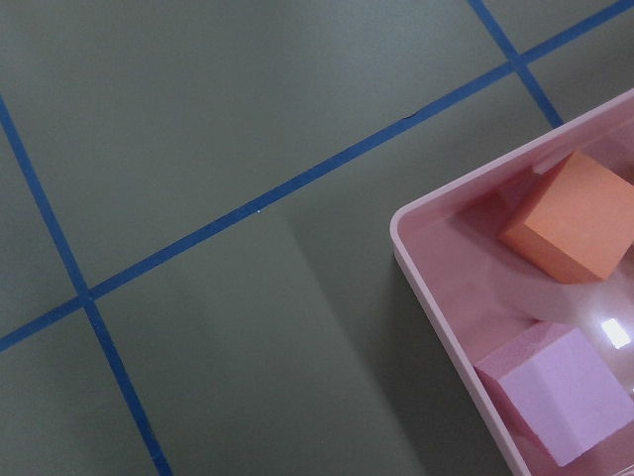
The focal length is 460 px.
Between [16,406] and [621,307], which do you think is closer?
[621,307]

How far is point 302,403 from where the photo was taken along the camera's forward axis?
35.5 centimetres

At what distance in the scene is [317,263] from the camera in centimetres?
36.6

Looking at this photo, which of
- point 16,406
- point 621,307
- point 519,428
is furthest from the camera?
point 16,406

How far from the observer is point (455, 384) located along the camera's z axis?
348mm

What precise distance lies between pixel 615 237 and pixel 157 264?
33.2 centimetres

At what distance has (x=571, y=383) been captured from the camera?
0.289 m

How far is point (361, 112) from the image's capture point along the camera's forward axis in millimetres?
378

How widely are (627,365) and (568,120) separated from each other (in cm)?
19.2

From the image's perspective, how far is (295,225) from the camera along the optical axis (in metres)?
0.371

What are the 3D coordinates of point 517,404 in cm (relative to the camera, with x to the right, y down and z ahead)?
(12.7, 10.4, 29.0)

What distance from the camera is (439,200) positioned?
10.98 inches

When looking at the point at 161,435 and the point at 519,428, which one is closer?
the point at 519,428

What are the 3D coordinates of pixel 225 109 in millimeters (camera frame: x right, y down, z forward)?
(-77, -109, 386)

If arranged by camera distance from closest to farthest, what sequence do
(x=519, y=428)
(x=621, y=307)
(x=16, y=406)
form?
(x=519, y=428), (x=621, y=307), (x=16, y=406)

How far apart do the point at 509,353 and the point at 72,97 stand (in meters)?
0.409

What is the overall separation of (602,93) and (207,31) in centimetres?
33.0

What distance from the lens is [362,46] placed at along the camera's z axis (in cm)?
38.4

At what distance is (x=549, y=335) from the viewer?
308 mm

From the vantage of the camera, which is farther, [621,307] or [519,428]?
[621,307]

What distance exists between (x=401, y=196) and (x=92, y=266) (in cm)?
25.9

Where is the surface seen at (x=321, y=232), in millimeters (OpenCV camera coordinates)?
(4, -6, 369)

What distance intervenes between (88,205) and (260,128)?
158mm
